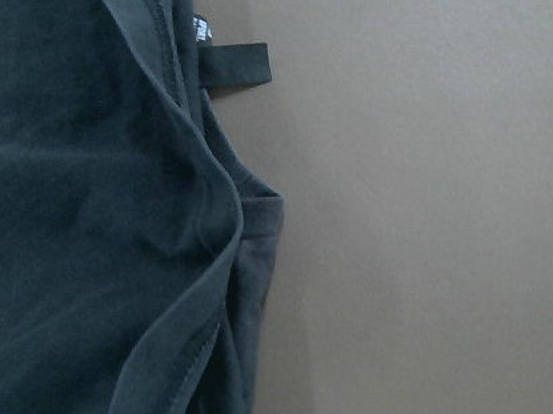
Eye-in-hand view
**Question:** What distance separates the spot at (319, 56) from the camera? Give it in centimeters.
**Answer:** 25.8 centimeters

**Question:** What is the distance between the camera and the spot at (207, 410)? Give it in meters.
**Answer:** 0.217 meters

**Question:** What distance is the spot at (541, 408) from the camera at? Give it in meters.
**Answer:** 0.212 meters

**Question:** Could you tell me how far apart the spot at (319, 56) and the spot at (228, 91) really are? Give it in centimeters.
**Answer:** 4.1 centimeters

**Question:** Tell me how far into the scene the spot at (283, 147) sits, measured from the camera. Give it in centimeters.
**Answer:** 25.3 centimeters

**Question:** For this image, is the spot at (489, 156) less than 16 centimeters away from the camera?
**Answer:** nope

